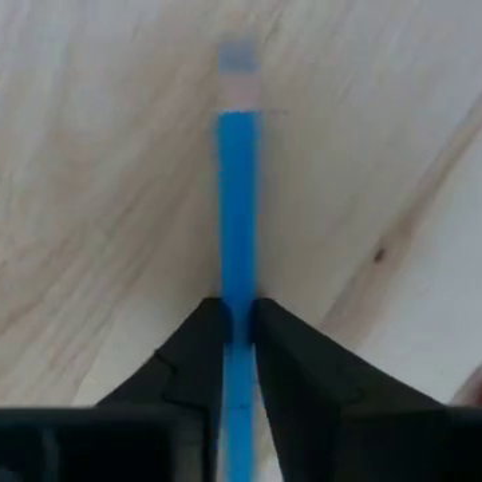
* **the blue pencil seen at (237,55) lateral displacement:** 0.3 cm left
